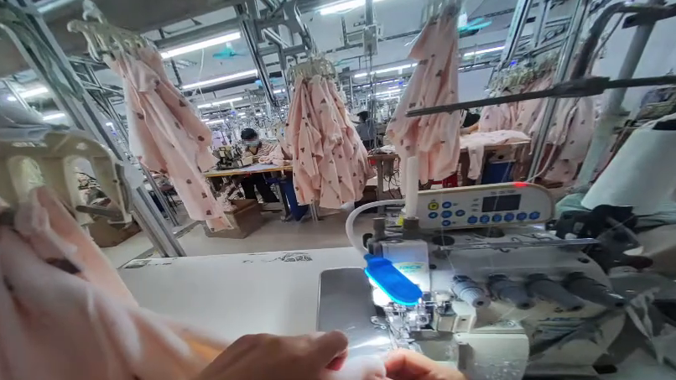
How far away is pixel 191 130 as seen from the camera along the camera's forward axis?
125.9 cm

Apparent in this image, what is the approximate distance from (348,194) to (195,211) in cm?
116.9

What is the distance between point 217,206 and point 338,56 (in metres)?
2.664

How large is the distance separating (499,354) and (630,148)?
0.446 m

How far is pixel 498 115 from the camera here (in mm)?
2743

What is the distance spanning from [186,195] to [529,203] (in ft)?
4.643

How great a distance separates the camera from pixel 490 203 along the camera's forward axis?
1.106 feet

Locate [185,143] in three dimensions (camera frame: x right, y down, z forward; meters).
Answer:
(-0.713, -0.285, 1.208)

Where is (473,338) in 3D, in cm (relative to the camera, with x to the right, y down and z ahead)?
(14.4, 21.1, 26.9)

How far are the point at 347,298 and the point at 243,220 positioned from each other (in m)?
2.052

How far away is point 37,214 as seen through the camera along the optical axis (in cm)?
22.3

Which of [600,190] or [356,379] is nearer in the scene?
[356,379]

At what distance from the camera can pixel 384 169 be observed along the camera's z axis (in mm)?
2470

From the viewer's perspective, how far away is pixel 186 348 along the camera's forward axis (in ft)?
0.583

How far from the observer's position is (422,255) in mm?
270

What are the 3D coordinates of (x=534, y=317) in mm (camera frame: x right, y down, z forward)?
(207, 181, 282)

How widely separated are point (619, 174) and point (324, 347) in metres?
0.574

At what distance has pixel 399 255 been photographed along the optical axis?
0.270 m

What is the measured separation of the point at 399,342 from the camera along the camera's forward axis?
0.868 ft
